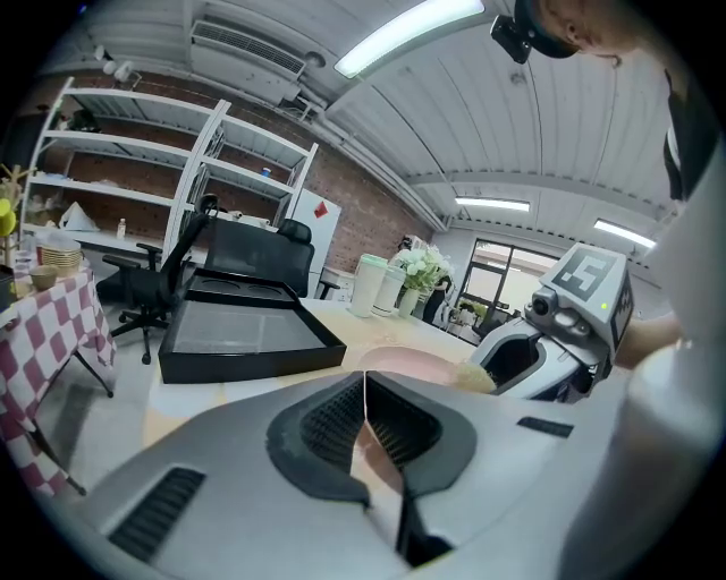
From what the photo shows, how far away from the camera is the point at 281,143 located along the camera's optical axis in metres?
1.242

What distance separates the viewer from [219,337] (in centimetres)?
19.2

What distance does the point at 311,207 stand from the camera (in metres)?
1.677

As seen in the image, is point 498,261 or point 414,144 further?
point 498,261

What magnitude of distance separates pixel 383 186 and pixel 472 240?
2.510 meters

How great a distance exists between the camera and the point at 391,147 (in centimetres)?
222.7

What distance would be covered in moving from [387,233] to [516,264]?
3040mm

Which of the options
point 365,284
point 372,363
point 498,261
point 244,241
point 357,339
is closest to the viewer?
point 372,363

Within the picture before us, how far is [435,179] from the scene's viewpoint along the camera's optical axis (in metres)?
2.509

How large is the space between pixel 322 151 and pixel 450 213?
3.200 metres

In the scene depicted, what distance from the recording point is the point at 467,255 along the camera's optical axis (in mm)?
3730

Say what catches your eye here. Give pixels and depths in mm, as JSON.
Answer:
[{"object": "plate", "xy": [411, 364], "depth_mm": 292}]

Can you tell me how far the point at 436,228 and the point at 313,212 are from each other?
350.3 centimetres

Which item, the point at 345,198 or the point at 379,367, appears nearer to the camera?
the point at 379,367

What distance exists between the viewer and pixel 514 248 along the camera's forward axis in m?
3.119

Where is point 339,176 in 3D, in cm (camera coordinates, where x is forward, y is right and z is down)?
(235.2, -33.4, -172.3)

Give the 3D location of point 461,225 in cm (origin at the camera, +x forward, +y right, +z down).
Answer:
(376.0, 245.8, -153.8)

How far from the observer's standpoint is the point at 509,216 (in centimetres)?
269.7
